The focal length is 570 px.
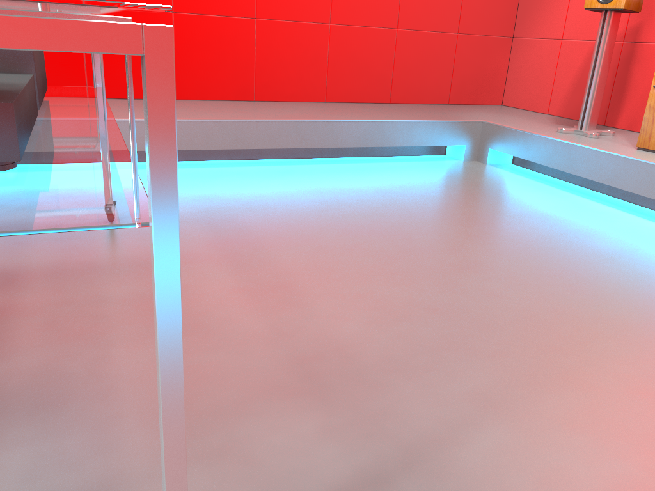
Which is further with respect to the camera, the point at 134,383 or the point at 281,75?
the point at 281,75

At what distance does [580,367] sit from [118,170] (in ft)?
3.53

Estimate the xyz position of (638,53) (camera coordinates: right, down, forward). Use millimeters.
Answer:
(1824, -1129, 3332)

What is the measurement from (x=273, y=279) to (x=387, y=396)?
61 centimetres

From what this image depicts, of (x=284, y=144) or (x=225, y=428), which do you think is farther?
(x=284, y=144)

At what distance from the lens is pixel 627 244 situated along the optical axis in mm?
2164

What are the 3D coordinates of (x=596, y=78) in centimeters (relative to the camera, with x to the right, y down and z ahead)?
(144, -89, 303)

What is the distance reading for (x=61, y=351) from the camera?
4.03 ft

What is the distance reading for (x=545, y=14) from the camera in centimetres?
396

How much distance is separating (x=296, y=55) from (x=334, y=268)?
234 centimetres

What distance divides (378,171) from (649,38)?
1.76 meters

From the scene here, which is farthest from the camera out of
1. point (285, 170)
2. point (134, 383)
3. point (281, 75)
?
point (281, 75)

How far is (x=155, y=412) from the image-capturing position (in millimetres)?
1054

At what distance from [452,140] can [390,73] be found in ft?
2.83

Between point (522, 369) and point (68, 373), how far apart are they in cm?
97

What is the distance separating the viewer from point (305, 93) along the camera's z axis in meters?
3.80

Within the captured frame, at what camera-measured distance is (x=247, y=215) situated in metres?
2.21

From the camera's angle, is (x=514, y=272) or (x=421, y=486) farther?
(x=514, y=272)

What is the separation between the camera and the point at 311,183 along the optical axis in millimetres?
2751

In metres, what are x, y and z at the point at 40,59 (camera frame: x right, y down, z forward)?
(-0.68, -0.44, 1.34)

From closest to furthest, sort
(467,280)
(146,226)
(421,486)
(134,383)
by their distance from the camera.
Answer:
(146,226) < (421,486) < (134,383) < (467,280)

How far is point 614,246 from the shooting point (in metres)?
2.13

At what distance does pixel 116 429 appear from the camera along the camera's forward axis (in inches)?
39.5
